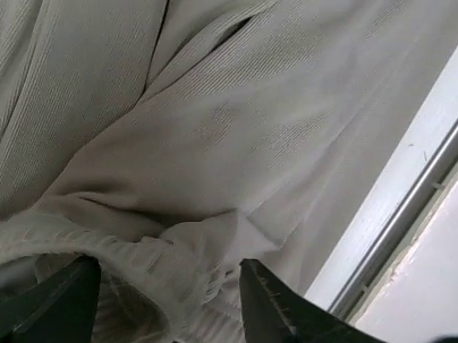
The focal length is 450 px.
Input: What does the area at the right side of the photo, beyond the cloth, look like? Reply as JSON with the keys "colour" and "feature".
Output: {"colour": "white", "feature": "straight edge with a grey metallic-looking strip"}
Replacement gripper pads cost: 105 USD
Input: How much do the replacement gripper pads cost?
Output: The replacement gripper pads cost 105 USD.
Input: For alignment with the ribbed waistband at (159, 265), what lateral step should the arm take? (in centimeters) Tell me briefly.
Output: For the ribbed waistband at (159, 265): 0.6 centimetres to the left.
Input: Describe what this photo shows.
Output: A greyish, finely ribbed piece of fabric, probably a garment, fills most of the view, with folds and a gathered band towards the lower left. Two black gripper fingers reach in from the bottom edge. On the right there is a white surface and a straight edge with a metallic-looking strip.
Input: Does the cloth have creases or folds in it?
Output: Yes, the cloth has several folds.
